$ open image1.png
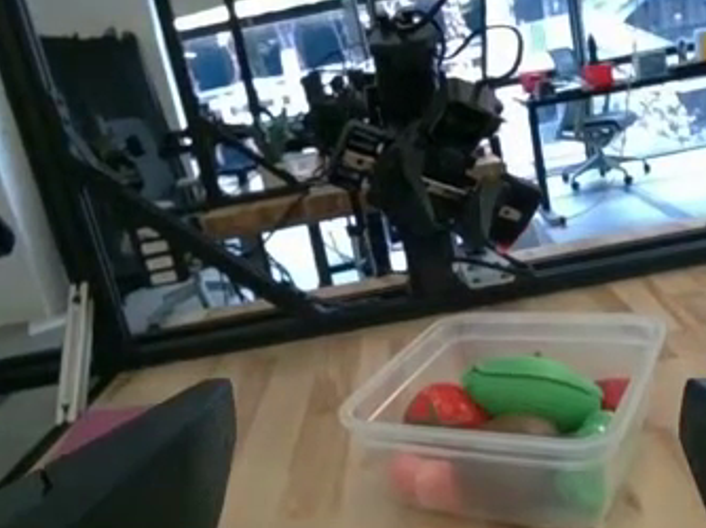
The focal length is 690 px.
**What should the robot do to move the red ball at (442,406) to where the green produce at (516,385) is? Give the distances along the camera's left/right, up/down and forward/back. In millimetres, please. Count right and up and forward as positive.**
(46, 15, -9)

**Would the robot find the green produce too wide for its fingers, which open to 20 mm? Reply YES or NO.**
YES

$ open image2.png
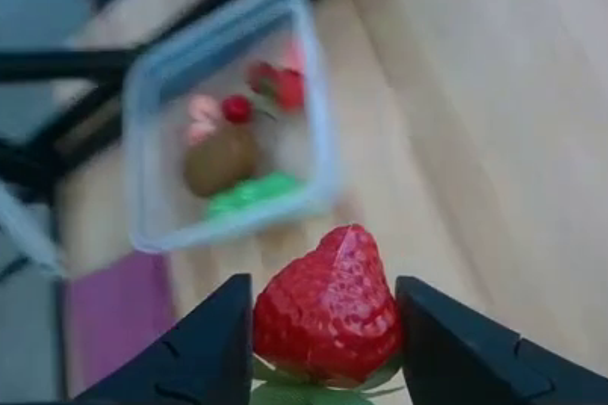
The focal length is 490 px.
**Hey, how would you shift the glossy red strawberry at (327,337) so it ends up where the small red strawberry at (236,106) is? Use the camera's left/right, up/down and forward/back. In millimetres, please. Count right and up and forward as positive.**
(-51, 110, 318)

